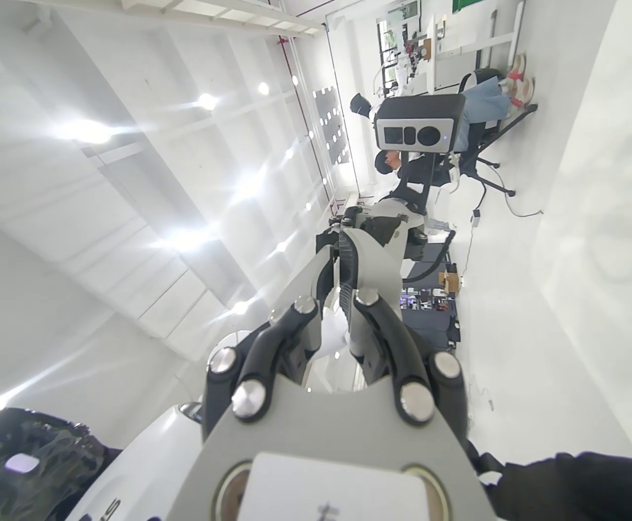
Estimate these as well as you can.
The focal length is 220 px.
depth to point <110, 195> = 279 cm
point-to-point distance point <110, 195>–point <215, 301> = 204 cm
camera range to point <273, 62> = 476 cm
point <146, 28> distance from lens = 293 cm
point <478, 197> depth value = 285 cm
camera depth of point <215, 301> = 377 cm
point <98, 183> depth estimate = 271 cm
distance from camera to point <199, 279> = 356 cm
